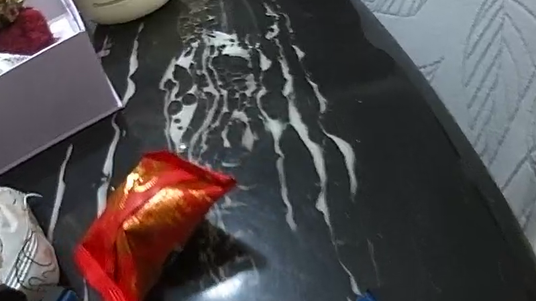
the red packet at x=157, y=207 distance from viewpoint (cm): 14.6
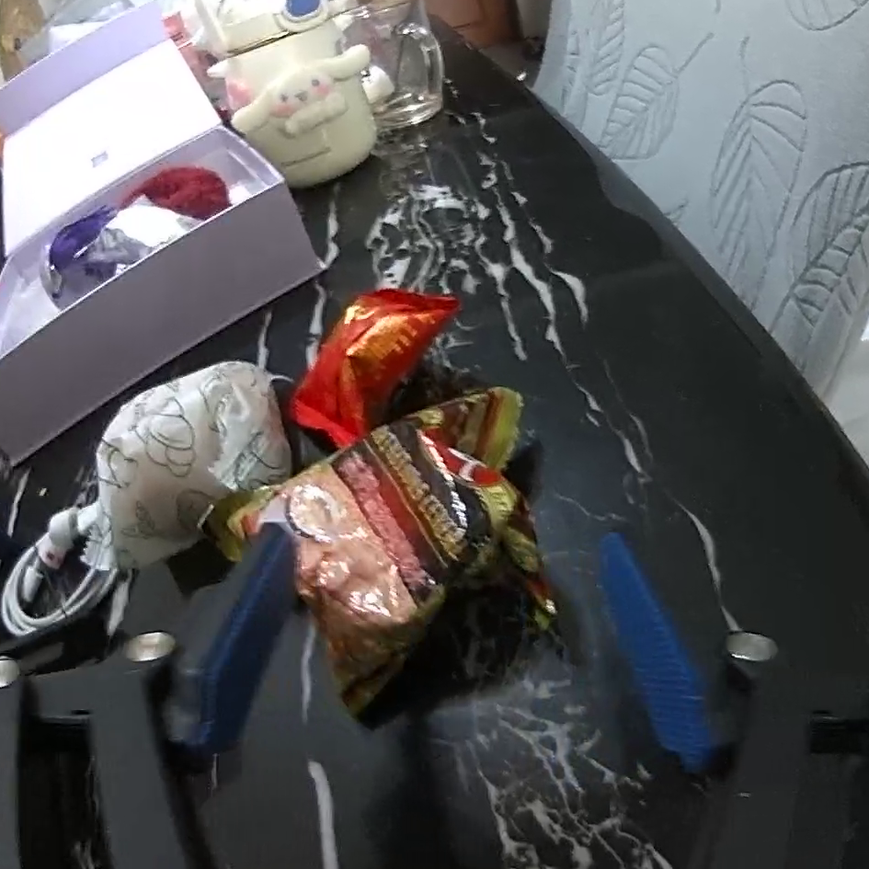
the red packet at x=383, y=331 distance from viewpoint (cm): 19.8
